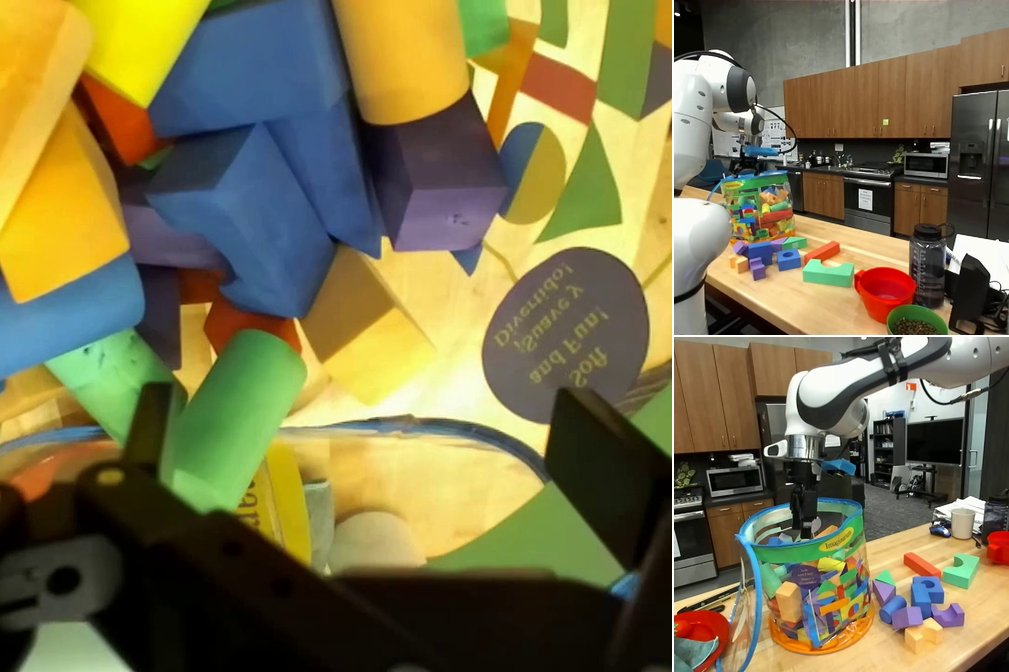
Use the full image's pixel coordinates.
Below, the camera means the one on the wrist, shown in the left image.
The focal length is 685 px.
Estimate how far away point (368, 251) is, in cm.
28.8
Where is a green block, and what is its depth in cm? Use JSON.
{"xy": [242, 411], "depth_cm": 27.0}
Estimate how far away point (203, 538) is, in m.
0.09
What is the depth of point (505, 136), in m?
0.26
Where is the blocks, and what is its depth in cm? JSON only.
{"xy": [242, 214], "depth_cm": 24.8}
